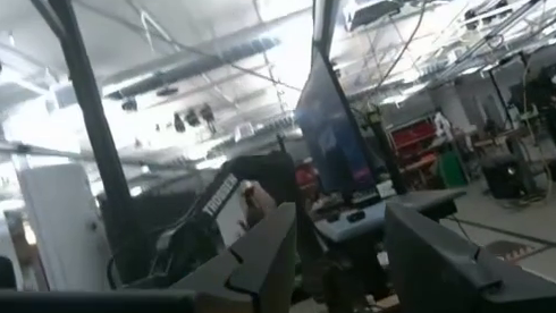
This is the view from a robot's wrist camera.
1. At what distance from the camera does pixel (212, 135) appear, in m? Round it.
Approximately 4.61 m.
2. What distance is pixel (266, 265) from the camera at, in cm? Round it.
7 cm or so.
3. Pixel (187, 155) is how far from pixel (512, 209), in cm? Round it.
Straight line: 380 cm.
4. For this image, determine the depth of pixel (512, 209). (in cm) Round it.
That's 399 cm.
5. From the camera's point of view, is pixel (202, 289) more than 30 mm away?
Yes.
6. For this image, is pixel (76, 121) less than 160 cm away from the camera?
No.
